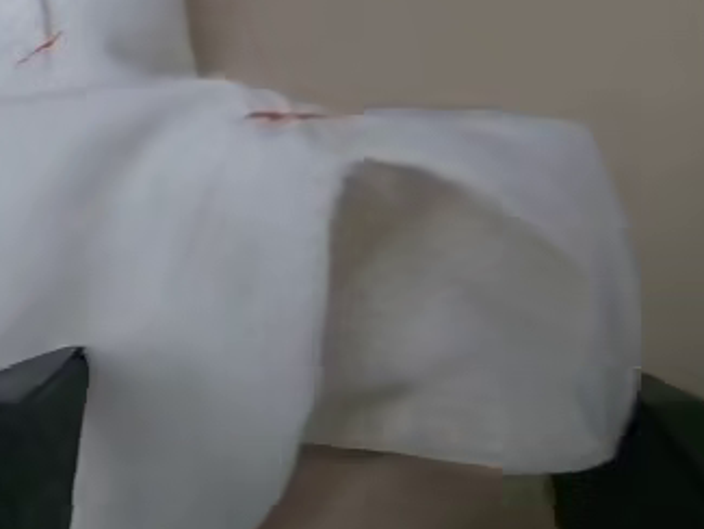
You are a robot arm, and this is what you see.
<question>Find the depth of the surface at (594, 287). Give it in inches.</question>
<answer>3.0</answer>
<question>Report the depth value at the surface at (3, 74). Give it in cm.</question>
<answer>14.2</answer>
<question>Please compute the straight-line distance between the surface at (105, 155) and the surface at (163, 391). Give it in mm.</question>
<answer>31</answer>
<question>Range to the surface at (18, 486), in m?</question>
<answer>0.069</answer>
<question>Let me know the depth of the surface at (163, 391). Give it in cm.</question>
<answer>9.9</answer>
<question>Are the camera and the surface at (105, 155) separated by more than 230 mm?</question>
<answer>no</answer>
